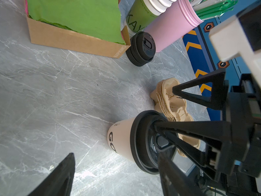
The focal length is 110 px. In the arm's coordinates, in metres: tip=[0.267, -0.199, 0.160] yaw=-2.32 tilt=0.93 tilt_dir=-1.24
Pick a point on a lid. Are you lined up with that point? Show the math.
Lid: at (141, 140)
Where the gripper would land, going straight down: (77, 145)
Gap right in the image ≈ 0.060 m
Gap up in the image ≈ 0.011 m
Image right, in the arm's axes = (cos(yaw), sin(yaw)) = (cos(-2.32), sin(-2.32)) = (-0.681, -0.732)
Image up, in the arm's axes = (-sin(yaw), cos(yaw)) = (0.732, -0.681)
Move = gap right × image right + gap up × image up = 0.060 × (-0.681, -0.732) + 0.011 × (0.732, -0.681) = (-0.033, -0.051) m
Target = tip + move = (0.267, -0.199) + (-0.033, -0.051) = (0.234, -0.250) m
Length of the move = √((-0.033)² + (-0.051)²) = 0.061 m
Lined up (within 0.02 m)? 0.061 ≥ 0.02, so no
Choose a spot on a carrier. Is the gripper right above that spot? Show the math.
Carrier: at (167, 101)
Where the gripper would land, going straight down: (77, 145)
Gap right in the image ≈ 0.214 m
Gap up in the image ≈ 0.100 m
Image right, in the arm's axes = (cos(yaw), sin(yaw)) = (cos(-2.32), sin(-2.32)) = (-0.681, -0.732)
Image up, in the arm's axes = (-sin(yaw), cos(yaw)) = (0.732, -0.681)
Move = gap right × image right + gap up × image up = 0.214 × (-0.681, -0.732) + 0.100 × (0.732, -0.681) = (-0.073, -0.225) m
Target = tip + move = (0.267, -0.199) + (-0.073, -0.225) = (0.194, -0.424) m
Length of the move = √((-0.073)² + (-0.225)²) = 0.237 m
Lined up (within 0.02 m)? 0.237 ≥ 0.02, so no
